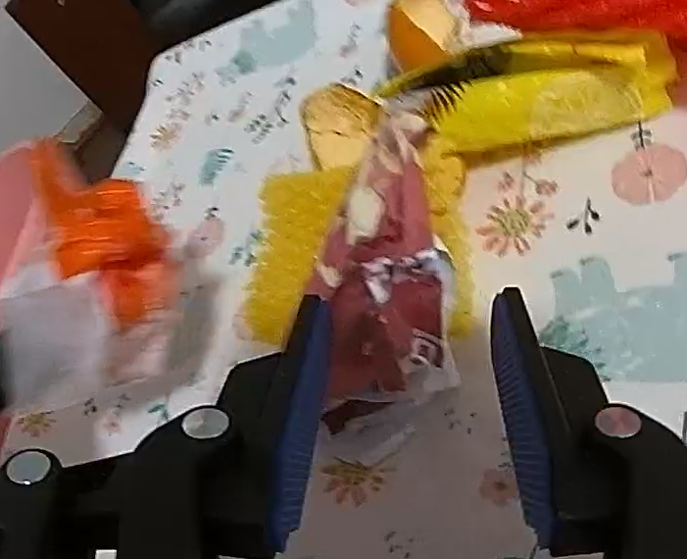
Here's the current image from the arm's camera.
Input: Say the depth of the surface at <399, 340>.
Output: 5.2 in.
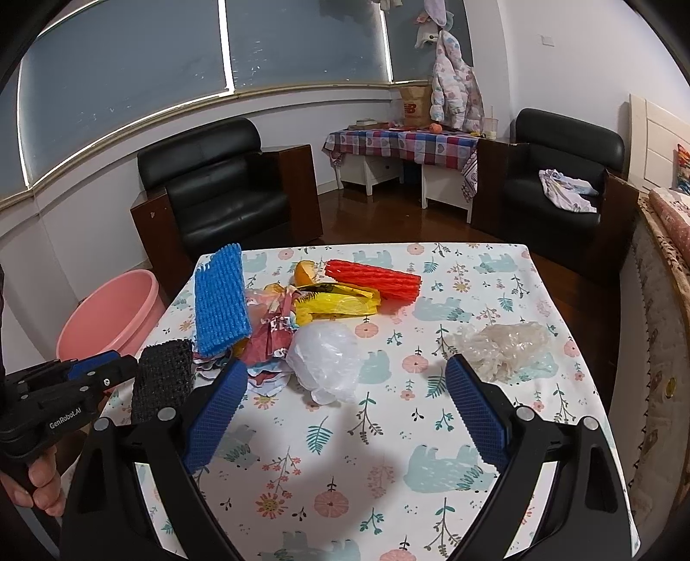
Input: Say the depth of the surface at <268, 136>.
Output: 65.2 in.
